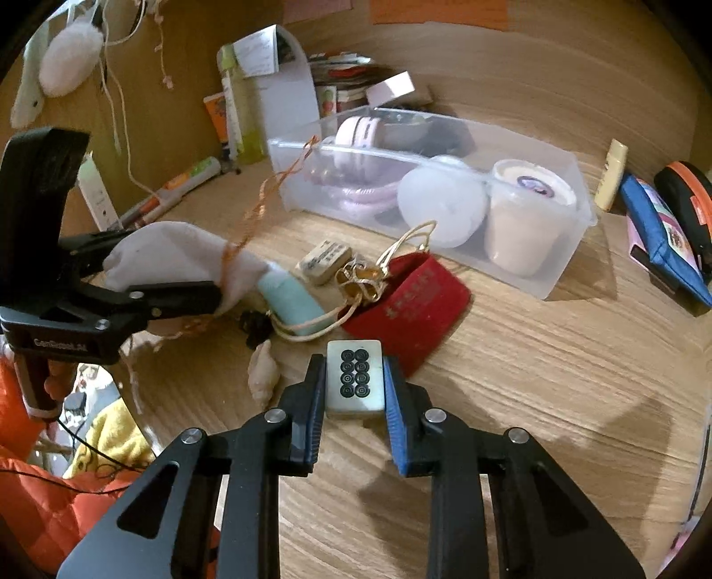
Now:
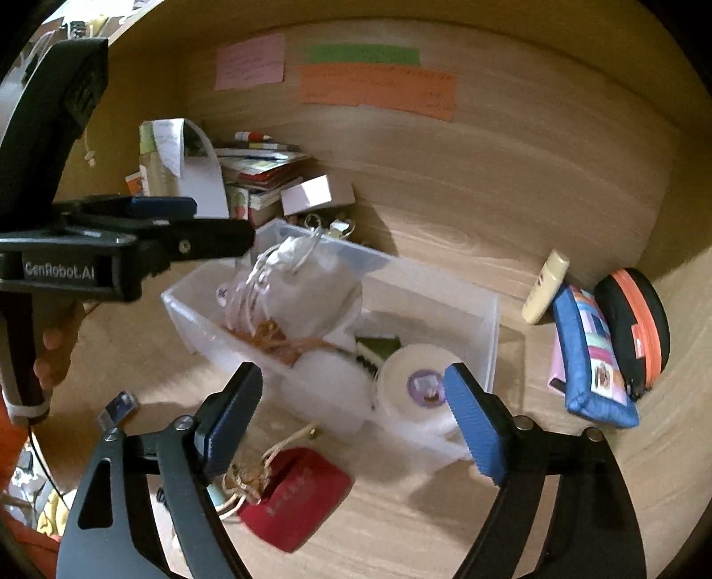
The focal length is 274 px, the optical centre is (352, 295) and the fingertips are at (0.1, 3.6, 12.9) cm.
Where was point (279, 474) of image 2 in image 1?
[396, 278]
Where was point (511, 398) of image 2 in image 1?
[601, 257]
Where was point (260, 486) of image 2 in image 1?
[378, 282]
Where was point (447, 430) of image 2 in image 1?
[570, 205]
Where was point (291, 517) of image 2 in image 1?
[416, 321]
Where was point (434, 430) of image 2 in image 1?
[557, 203]
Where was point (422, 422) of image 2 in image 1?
[542, 198]
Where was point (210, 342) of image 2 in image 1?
[317, 182]
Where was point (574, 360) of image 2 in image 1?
[648, 220]
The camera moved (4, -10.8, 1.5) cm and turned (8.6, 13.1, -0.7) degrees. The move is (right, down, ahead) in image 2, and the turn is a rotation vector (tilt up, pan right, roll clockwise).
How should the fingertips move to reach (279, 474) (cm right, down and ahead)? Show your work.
In image 1: (396, 278)
Lens distortion: too large to triangulate
Estimated depth ~ 15.3 cm
Right of the camera ~ -5.0 cm
Down from the camera ~ 12.2 cm
Offset = (right, down, depth) - fingertips = (-5.0, 12.2, 15.3) - (0.1, 3.6, 12.9) = (-5.1, 8.6, 2.4) cm
Between the fingers? no
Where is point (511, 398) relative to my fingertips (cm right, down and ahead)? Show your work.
In image 1: (601, 257)
Lens distortion: too large to triangulate
Estimated depth ~ 22.7 cm
Right of the camera ~ 15.9 cm
Down from the camera ~ 10.4 cm
Offset = (right, down, depth) - fingertips = (15.9, 10.4, 22.7) - (0.1, 3.6, 12.9) = (15.8, 6.8, 9.8) cm
Between the fingers? no
